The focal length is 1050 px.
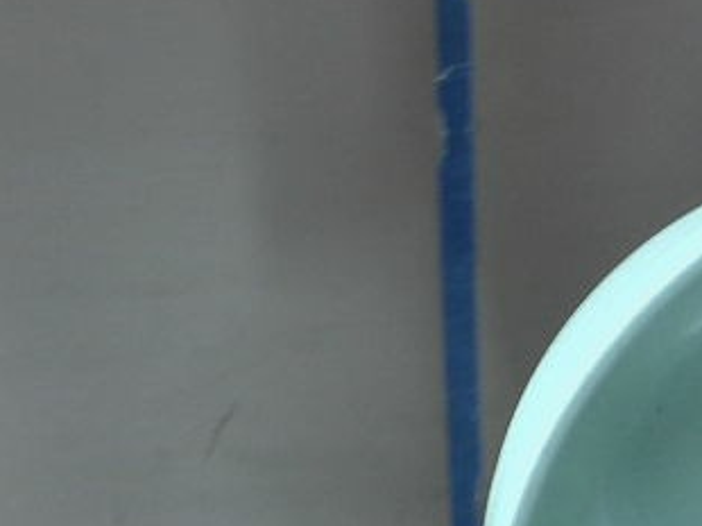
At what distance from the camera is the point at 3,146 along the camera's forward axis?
292 mm

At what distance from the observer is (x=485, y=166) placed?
29.6 cm

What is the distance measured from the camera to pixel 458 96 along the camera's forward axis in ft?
0.962

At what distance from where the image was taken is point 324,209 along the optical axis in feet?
0.973

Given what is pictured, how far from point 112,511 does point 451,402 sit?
10.2cm

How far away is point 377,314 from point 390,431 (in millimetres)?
35

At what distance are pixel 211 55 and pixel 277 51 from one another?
0.018 m

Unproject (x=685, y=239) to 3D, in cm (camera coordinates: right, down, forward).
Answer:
(5.0, -0.4, 15.5)

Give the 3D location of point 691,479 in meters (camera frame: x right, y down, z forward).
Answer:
(0.060, 0.038, 0.184)

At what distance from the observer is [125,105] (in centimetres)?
29.1

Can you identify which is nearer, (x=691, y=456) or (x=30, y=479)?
(x=691, y=456)

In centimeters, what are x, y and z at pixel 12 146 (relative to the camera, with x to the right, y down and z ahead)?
(-9.3, -3.2, 29.2)

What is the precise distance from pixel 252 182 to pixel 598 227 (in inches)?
3.92

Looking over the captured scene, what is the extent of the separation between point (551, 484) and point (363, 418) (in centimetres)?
13.2

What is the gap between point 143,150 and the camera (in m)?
0.293

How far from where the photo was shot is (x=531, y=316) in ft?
0.992

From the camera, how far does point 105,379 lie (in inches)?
11.87

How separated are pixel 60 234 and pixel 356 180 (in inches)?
3.29

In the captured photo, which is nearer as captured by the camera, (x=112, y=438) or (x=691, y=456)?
(x=691, y=456)

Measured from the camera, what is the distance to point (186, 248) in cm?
29.7

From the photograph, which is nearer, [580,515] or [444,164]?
[580,515]
